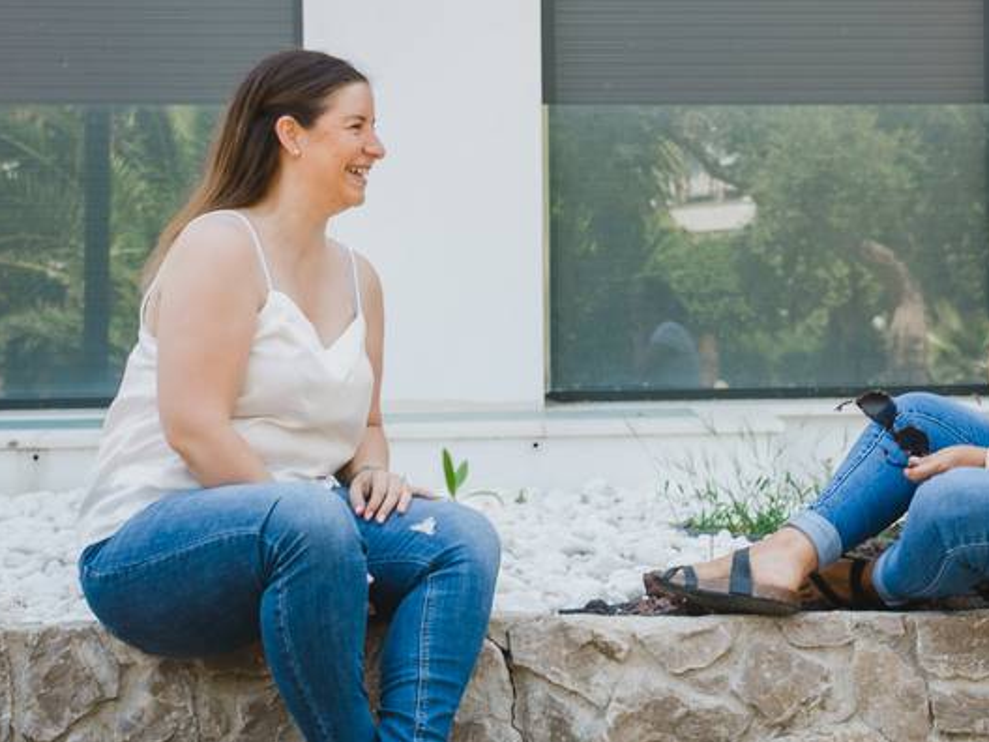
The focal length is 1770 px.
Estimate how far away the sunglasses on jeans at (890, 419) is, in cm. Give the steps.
Endpoints: (850, 399), (929, 453)
Physical span: about 18.6 cm
Apparent span = sqrt((929 - 850)^2 + (453 - 399)^2) = 96 px
Depth = focal length * physical span / apparent span = 1770 * 18.6 / 96 = 342.9 cm
